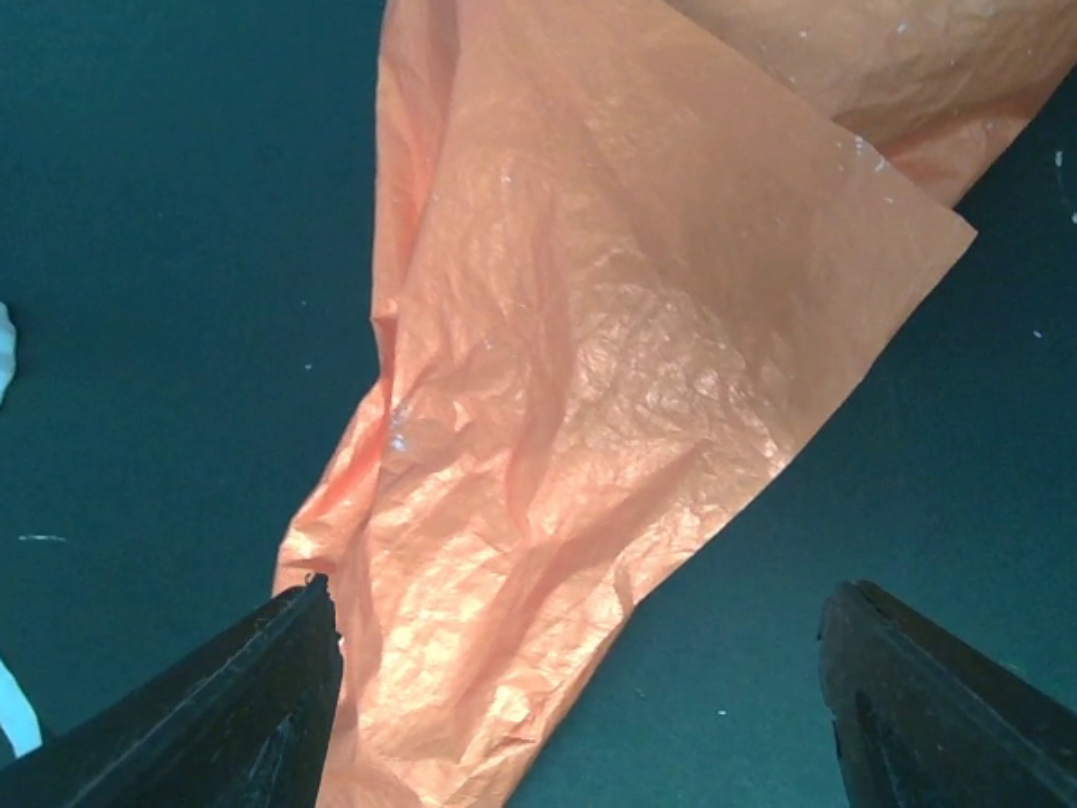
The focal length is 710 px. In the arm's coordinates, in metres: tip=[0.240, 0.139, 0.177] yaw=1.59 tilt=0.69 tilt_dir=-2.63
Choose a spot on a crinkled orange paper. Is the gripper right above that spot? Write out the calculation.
Crinkled orange paper: pixel (652, 247)
Spot straight below the gripper: (700, 558)
Error right in the picture ≈ -0.007 m
Error up in the picture ≈ 0.074 m
Picture right, in the arm's axes = (cos(yaw), sin(yaw)) = (cos(1.59), sin(1.59)) = (-0.019, 1.000)
Picture up, in the arm's axes = (-sin(yaw), cos(yaw)) = (-1.000, -0.019)
Move = error right × picture right + error up × picture up = -0.007 × (-0.019, 1.000) + 0.074 × (-1.000, -0.019) = (-0.074, -0.008) m
Goal = tip + move = (0.240, 0.139) + (-0.074, -0.008) = (0.166, 0.131) m
Length of the move = √((-0.074)² + (-0.008)²) = 0.074 m
Lined up (within 0.02 m)? 0.074 ≥ 0.02, so no
